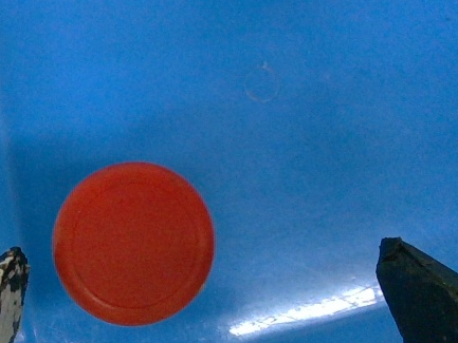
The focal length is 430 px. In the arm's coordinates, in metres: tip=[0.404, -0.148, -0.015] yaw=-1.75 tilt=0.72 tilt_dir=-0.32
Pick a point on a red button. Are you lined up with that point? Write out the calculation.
Red button: at (134, 243)
Going straight down, the gripper lands at: (207, 261)
Offset right in the picture ≈ -0.016 m
Offset up in the picture ≈ 0.005 m
Picture right, in the arm's axes = (cos(yaw), sin(yaw)) = (cos(-1.75), sin(-1.75)) = (-0.178, -0.984)
Picture up, in the arm's axes = (-sin(yaw), cos(yaw)) = (0.984, -0.178)
Move = offset right × picture right + offset up × picture up = -0.016 × (-0.178, -0.984) + 0.005 × (0.984, -0.178) = (0.008, 0.015) m
Target = tip + move = (0.404, -0.148) + (0.008, 0.015) = (0.412, -0.133) m
Distance to move = √(0.008² + 0.015²) = 0.017 m
Lined up (within 0.02 m)? 0.017 < 0.02, so yes
